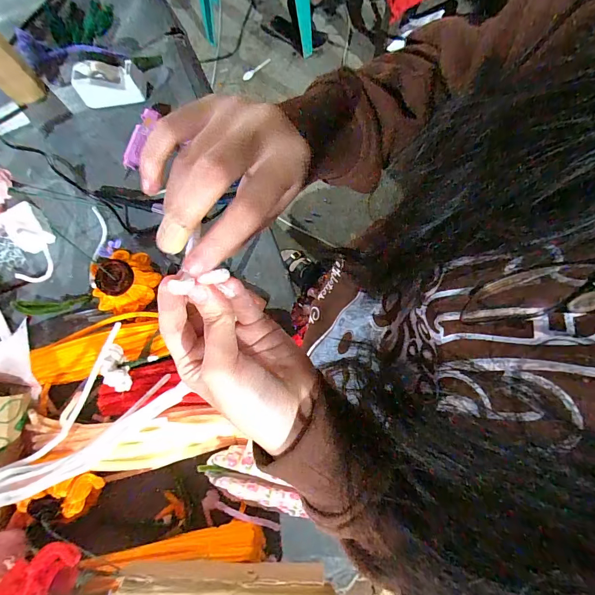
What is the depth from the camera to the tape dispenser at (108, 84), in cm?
57.4
